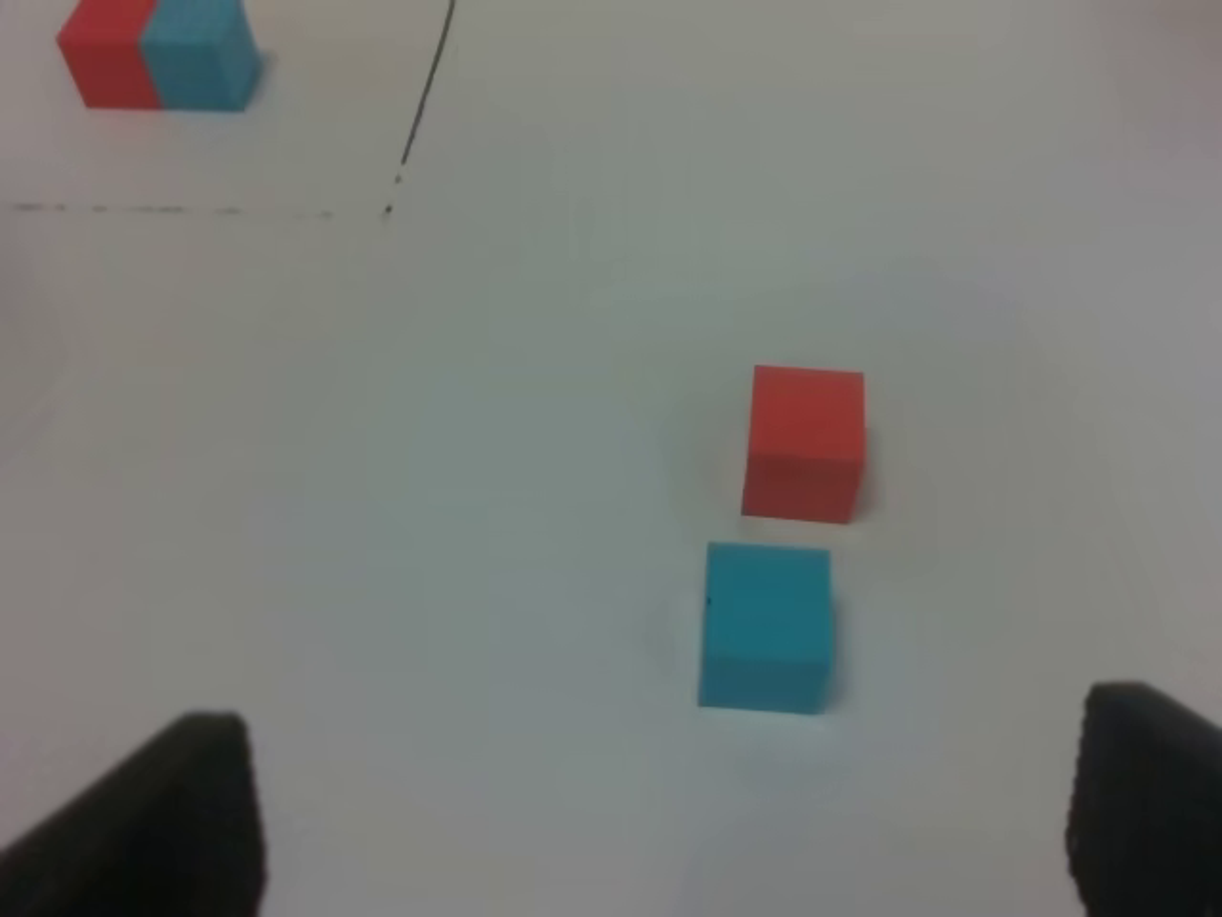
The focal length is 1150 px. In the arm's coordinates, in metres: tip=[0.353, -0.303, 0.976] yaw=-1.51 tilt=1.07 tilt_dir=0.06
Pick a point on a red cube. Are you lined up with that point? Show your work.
Red cube: pixel (804, 440)
Where the gripper would land if lowered vertically: below the picture
Error right in the picture: about 0.063 m
Error up in the picture: about 0.196 m
Picture right, in the arm's axes = (cos(yaw), sin(yaw)) = (cos(-1.51), sin(-1.51)) = (0.061, -0.998)
Picture up, in the arm's axes = (-sin(yaw), cos(yaw)) = (0.998, 0.061)
Move = error right * picture right + error up * picture up = 0.063 * (0.061, -0.998) + 0.196 * (0.998, 0.061) = (0.199, -0.051) m
New position = tip + move = (0.353, -0.303) + (0.199, -0.051) = (0.552, -0.354) m
Distance to move = sqrt(0.199^2 + (-0.051)^2) = 0.205 m
Lined up (within 0.02 m)? 0.205 >= 0.02, so no
